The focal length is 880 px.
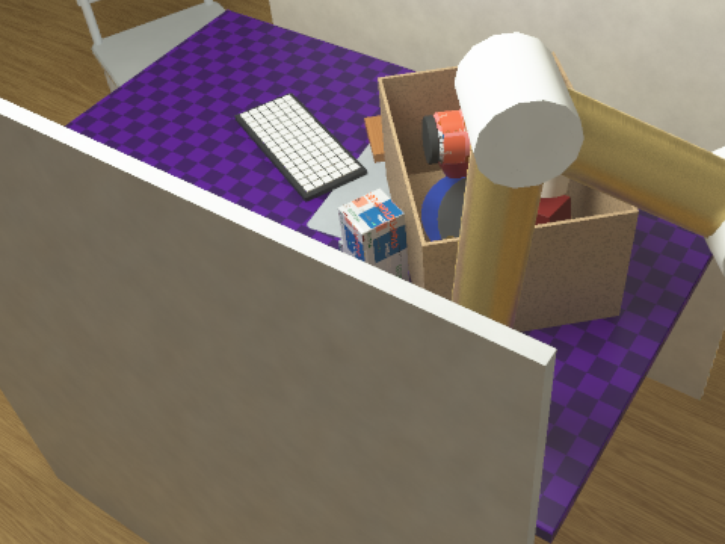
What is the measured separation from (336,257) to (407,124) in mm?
759

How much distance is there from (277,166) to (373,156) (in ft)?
0.597

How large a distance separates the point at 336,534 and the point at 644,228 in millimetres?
708

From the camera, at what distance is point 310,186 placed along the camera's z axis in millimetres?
1593

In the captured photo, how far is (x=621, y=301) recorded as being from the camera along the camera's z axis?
4.363 ft

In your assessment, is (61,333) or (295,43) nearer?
(61,333)

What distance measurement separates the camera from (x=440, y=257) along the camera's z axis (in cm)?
120.5

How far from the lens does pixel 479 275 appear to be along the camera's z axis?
0.999m

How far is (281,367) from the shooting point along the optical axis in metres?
1.019

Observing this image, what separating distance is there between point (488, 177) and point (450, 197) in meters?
0.556

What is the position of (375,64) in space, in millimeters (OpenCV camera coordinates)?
(28, -443, 1873)

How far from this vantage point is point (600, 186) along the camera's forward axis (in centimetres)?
88.0

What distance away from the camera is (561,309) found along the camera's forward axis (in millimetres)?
1323

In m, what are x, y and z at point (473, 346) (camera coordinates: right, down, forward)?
(0.095, 0.064, 0.758)

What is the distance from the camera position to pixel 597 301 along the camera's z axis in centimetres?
132.2
